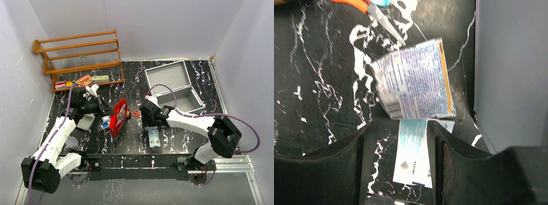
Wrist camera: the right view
Q1. Sideways, where's the silvery printed packet at pixel column 413, row 85 compared to the fingertips, in mm?
A1. 11 to the right

Q2. how far forward along the approach axis is the silvery printed packet at pixel column 413, row 85 relative to the finger tips
Report lengths in mm. Leave out the unit.
A2. 33

